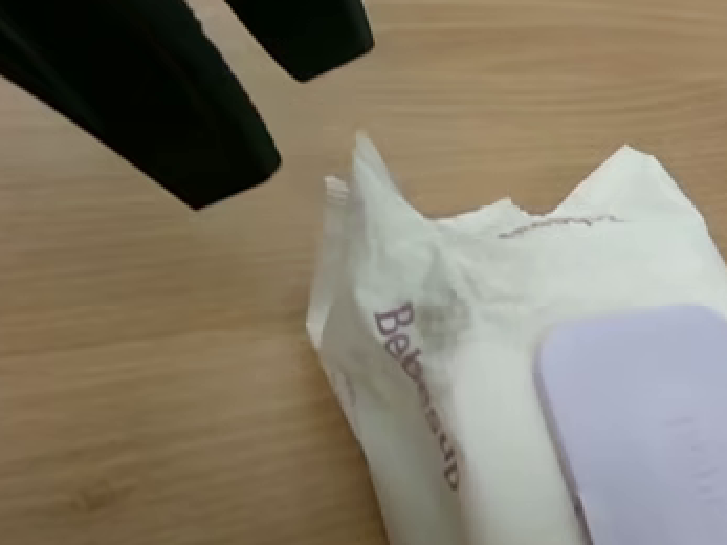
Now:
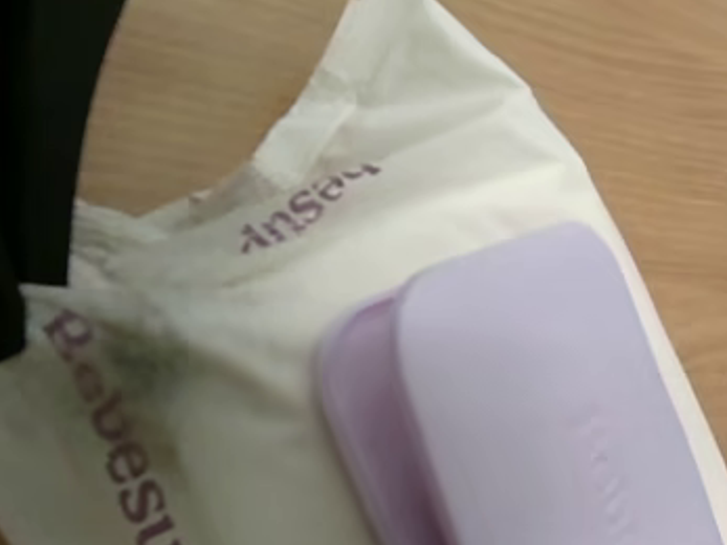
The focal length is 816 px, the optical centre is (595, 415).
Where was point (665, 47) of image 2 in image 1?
[682, 83]
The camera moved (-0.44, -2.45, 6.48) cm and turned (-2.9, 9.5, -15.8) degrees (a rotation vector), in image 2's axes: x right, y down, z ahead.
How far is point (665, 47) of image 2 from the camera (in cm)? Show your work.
In image 1: (682, 83)
Lens distortion: small
Corrected for the turn = (682, 83) rotated by (2.9, -9.5, 15.8) degrees = (642, 57)
Shift in x = 642 - 665 = -23 px
Pixels from centre = 642 - 595 = 47 px
Depth = (focal length * move right - pixels from centre * move ahead) / shift = (816 * (-0.44) - 47 * 6.48) / (-23) = (-359.04 - 304.56) / (-23) = -663.6 / (-23) = 28.9 cm
